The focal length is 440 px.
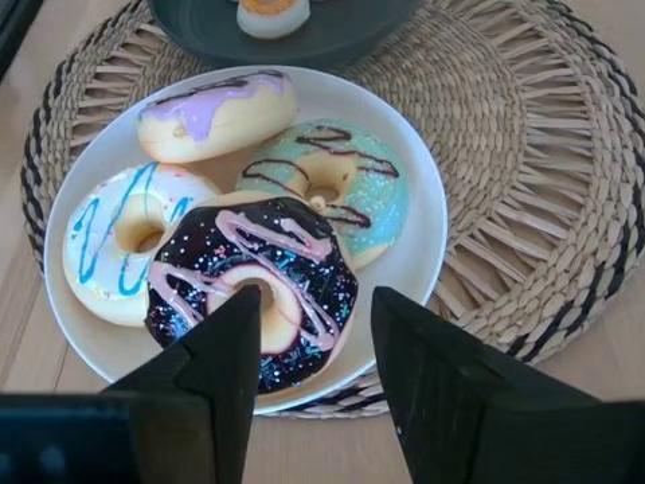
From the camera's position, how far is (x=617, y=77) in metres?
0.281

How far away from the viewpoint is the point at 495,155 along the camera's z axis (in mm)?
252

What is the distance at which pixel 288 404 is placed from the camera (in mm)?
162

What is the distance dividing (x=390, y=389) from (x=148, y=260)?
0.414ft

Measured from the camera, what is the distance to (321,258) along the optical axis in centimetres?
15.5

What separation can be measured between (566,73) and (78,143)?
30.6cm

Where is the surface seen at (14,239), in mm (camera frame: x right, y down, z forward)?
(-177, -1, 233)

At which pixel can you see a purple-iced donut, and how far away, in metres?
(219, 116), 0.197 metres

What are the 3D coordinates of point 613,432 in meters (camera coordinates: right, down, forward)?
(0.025, 0.017, 0.041)

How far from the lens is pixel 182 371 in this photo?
6.4cm

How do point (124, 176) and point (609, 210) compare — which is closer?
point (124, 176)

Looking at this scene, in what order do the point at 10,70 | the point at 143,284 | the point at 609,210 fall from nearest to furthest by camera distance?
the point at 143,284 < the point at 609,210 < the point at 10,70

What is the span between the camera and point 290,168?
0.677ft

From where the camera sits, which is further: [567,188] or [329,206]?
[567,188]

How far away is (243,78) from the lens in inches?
8.04

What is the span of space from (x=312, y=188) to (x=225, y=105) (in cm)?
5.6

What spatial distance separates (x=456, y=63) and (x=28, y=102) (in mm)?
294

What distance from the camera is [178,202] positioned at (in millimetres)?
195

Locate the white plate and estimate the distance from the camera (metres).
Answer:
[86, 330], 0.177 metres
